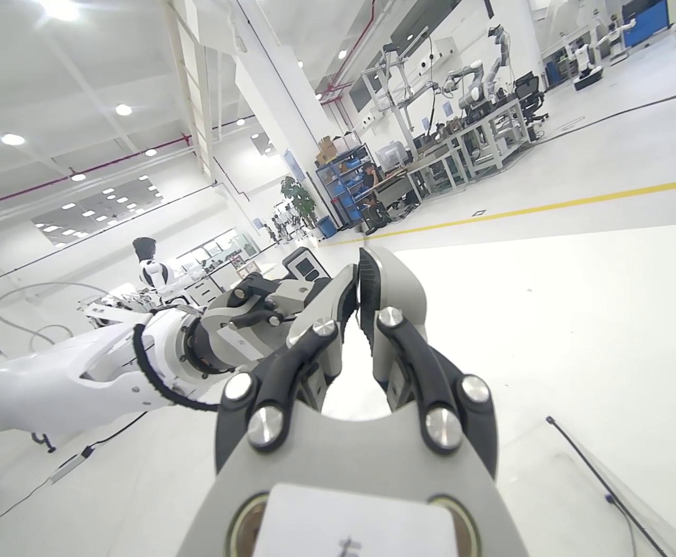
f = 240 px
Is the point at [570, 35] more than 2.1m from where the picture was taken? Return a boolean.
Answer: true
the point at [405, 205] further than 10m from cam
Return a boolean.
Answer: false
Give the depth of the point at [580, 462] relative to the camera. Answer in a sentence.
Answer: The point at [580, 462] has a depth from the camera of 0.20m.
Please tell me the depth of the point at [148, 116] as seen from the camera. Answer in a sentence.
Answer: The point at [148, 116] is at a depth of 5.42m.
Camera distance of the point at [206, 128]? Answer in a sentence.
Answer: In this image, the depth of the point at [206, 128] is roughly 5.76m.
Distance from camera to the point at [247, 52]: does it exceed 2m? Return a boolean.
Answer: true
